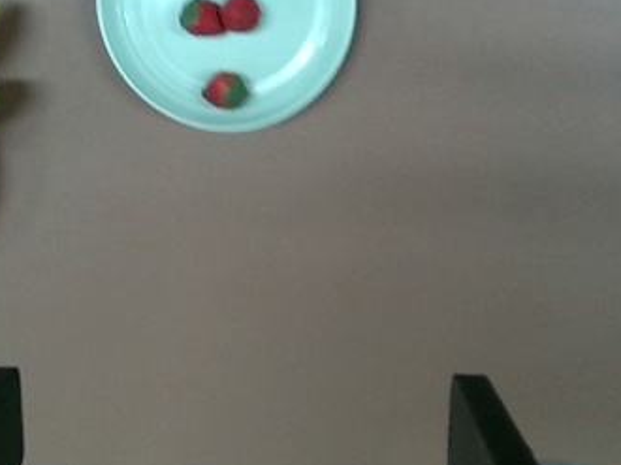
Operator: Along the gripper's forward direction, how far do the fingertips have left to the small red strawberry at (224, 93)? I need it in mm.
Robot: 420 mm
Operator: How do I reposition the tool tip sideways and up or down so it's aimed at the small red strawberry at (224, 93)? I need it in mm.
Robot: Left 36 mm, up 63 mm
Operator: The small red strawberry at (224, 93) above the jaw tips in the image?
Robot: Yes
